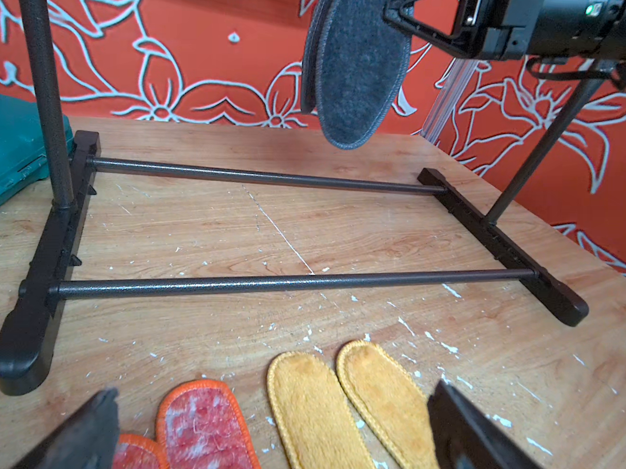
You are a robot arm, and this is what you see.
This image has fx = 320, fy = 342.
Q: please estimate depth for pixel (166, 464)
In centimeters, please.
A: Around 18.4 cm.
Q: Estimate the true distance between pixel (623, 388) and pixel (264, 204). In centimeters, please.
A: Around 42.1 cm.
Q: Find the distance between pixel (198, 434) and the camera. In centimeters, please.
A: Around 20.1 cm.
